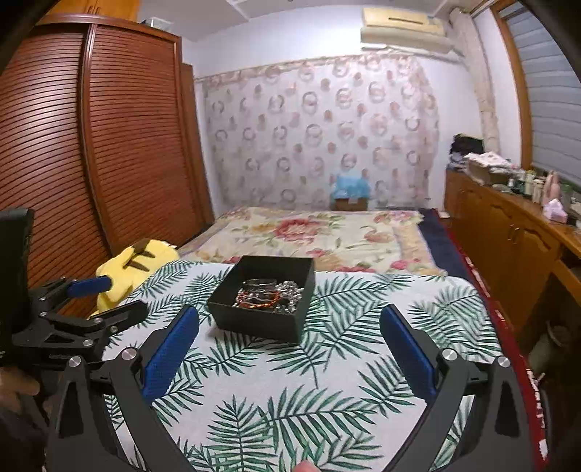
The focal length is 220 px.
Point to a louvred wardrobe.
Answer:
[90, 145]

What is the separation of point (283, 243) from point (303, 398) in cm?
98.0

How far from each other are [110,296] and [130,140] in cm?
77.2

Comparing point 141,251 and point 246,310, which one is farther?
point 141,251

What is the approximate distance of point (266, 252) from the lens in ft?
3.597

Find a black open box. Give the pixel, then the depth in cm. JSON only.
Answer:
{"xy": [254, 321], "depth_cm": 27.5}

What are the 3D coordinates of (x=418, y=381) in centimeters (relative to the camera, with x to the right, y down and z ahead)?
(4.9, 5.2, 6.3)

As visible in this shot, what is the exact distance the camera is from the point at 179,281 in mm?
437

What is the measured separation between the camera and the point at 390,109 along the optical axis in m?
1.617

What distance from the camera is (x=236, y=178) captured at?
2.276 meters

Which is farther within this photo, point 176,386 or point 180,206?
point 180,206

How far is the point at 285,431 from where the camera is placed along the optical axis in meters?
0.169

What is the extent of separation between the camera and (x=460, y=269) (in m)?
0.754

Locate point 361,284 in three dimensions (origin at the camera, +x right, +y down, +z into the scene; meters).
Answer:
(0.122, 0.067, 0.364)

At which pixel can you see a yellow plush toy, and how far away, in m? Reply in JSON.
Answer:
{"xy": [138, 261], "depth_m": 0.678}

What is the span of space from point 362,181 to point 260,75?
1464 millimetres

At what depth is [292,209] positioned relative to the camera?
7.556 feet

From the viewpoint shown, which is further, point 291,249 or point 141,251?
point 291,249

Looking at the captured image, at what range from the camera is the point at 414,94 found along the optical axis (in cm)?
146.8

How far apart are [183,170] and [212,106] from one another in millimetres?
1230
